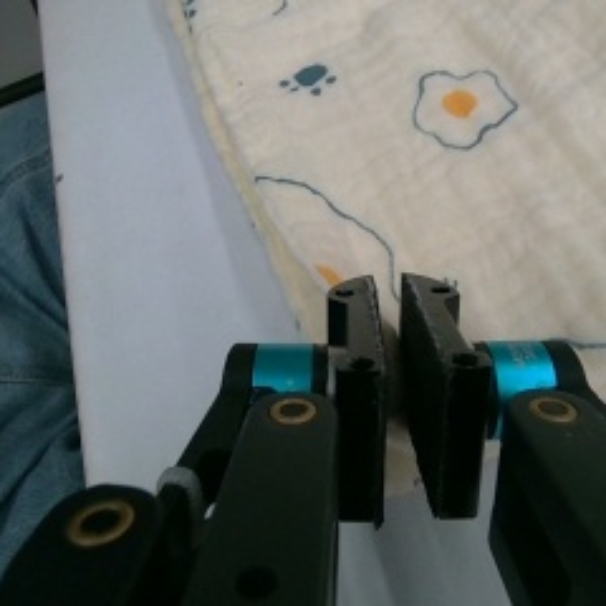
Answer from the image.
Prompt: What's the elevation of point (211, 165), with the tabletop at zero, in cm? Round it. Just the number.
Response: 0

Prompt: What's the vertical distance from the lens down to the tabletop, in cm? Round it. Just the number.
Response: 11

